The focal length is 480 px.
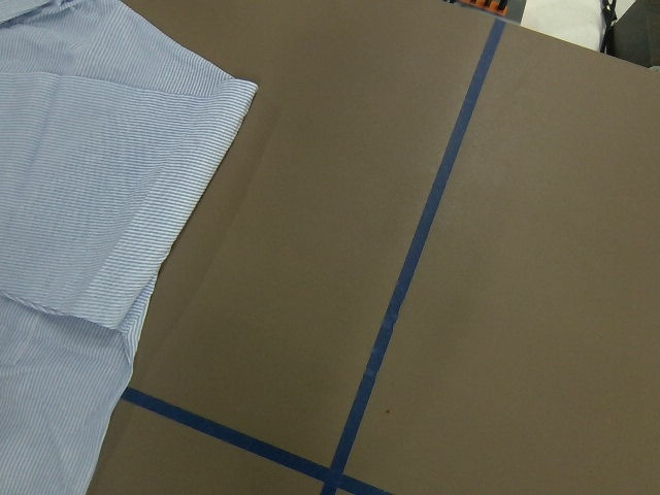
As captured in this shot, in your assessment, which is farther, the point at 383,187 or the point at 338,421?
the point at 383,187

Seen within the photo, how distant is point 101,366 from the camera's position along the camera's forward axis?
355mm

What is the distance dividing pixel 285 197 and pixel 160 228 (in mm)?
98

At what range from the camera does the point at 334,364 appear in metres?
0.357

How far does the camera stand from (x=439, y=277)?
1.220ft

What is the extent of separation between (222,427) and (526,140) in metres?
0.330

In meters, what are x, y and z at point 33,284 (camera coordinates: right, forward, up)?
(-0.229, 0.367, -0.029)

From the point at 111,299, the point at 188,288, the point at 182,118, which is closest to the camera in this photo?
the point at 111,299

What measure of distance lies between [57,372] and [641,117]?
1.671ft

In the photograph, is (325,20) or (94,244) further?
(325,20)

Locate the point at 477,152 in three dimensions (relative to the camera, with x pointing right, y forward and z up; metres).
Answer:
(0.121, 0.393, 0.077)

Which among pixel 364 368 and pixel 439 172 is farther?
pixel 439 172

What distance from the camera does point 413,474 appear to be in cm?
34.2

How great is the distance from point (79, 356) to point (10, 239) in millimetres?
110

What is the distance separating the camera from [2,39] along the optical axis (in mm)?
410

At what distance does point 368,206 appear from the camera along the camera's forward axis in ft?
1.257

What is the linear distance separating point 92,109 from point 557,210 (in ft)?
1.284

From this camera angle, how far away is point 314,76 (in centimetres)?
40.7

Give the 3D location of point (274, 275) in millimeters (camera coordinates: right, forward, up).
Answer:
(-44, 371, -23)

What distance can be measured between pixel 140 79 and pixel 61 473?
313 millimetres

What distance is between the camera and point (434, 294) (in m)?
0.369

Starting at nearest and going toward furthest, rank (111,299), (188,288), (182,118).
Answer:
(111,299) → (188,288) → (182,118)

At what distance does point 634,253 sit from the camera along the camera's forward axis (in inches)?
14.84
